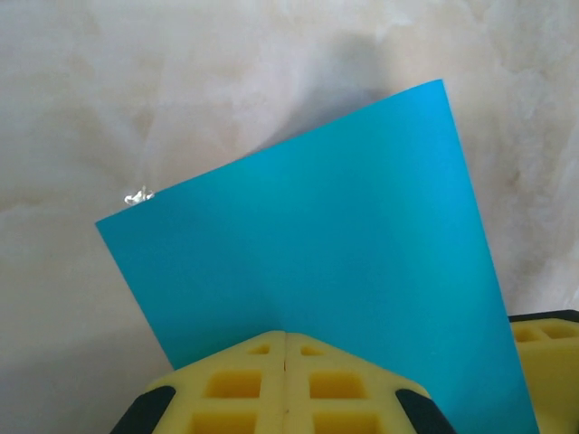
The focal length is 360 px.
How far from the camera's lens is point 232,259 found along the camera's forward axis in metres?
0.084

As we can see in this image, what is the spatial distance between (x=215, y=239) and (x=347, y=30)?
0.229 ft

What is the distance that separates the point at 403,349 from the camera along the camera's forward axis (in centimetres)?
9.7

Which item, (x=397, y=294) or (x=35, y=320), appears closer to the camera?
(x=35, y=320)

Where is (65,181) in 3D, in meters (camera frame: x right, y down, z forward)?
(-0.042, -0.007, 0.068)

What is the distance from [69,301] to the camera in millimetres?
70

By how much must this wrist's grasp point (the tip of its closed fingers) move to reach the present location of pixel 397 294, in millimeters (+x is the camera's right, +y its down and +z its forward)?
(29, -14, 1)

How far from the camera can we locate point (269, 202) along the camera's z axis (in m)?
0.085

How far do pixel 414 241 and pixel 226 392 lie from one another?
0.191 ft

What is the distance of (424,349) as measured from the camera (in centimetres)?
9.9

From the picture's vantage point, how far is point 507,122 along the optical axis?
153mm

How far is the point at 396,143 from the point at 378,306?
0.139 feet

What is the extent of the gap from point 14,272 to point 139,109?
3.9 centimetres

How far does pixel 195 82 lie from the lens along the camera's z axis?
79mm

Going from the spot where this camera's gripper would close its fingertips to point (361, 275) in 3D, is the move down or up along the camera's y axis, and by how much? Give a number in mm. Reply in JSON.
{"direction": "up", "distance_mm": 20}

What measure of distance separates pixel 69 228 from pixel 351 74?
0.272 feet

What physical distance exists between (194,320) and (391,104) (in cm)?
6.9

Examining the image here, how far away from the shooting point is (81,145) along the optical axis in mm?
68

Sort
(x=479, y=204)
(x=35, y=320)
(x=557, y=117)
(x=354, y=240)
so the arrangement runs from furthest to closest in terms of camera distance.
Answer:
(x=557, y=117) > (x=479, y=204) > (x=354, y=240) > (x=35, y=320)

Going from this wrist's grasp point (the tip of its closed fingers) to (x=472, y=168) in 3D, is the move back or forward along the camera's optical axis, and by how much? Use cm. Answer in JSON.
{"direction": "forward", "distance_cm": 4.8}

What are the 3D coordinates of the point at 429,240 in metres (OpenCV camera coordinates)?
(0.038, 0.005, 0.093)

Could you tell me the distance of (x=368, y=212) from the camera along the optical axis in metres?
0.089

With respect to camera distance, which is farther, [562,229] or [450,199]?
[562,229]

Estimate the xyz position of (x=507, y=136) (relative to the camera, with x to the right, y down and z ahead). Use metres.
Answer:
(0.097, -0.036, 0.154)

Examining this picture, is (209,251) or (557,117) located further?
(557,117)

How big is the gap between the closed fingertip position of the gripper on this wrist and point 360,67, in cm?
8.3

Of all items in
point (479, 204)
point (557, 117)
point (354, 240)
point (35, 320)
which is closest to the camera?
point (35, 320)
